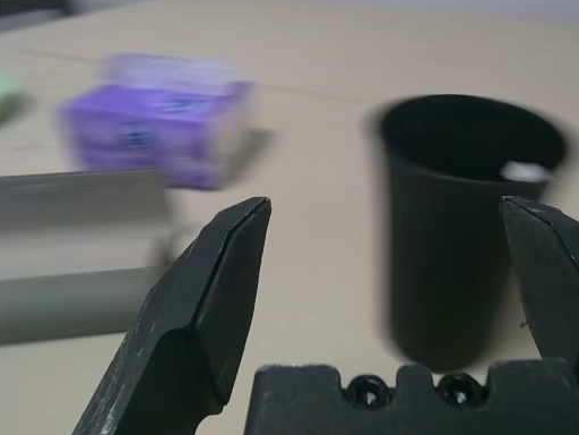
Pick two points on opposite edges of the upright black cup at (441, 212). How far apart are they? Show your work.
Actual size ≈ 12.7 cm
Edges: (391, 334), (489, 99)
Size in pixels = √((489 - 391)² + (334 - 99)²) = 255 px
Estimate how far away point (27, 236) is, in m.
0.291
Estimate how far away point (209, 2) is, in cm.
110.1
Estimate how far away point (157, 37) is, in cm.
78.0
